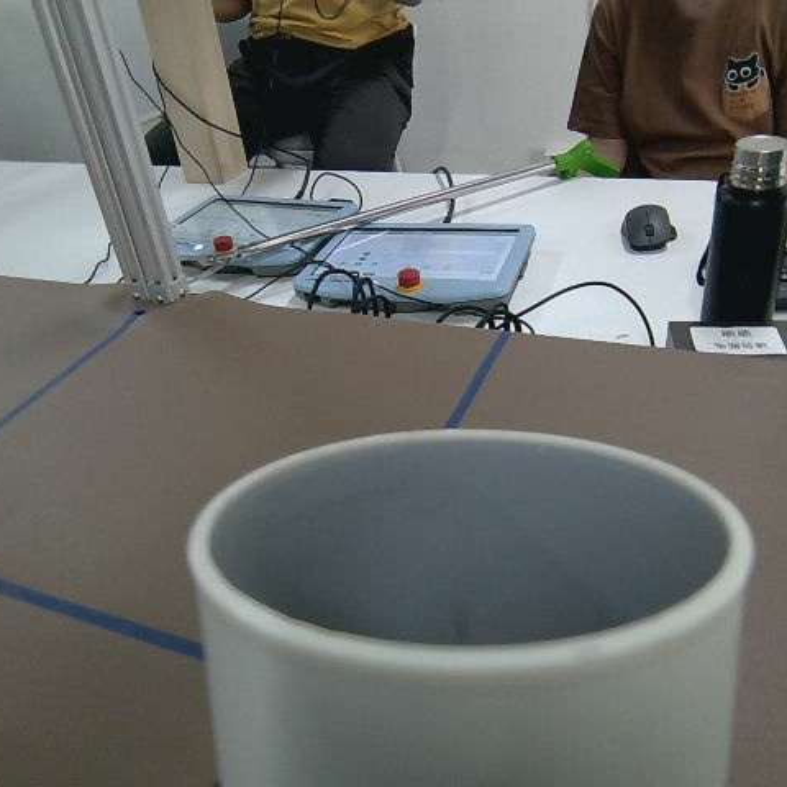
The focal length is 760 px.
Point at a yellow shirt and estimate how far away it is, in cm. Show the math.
Position in the image: (304, 25)
Edge pixels: (250, 24), (409, 24)
Size in the image = 409 - 250 = 159 px
Real size ≈ 36.8 cm
Distance from the camera = focal length × real size / size in the image = 760 × 36.8 / 159 = 175.9 cm
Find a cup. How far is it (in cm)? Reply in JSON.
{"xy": [456, 607], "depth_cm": 19.0}
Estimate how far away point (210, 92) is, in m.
1.439
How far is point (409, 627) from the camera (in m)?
0.191
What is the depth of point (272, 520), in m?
0.172
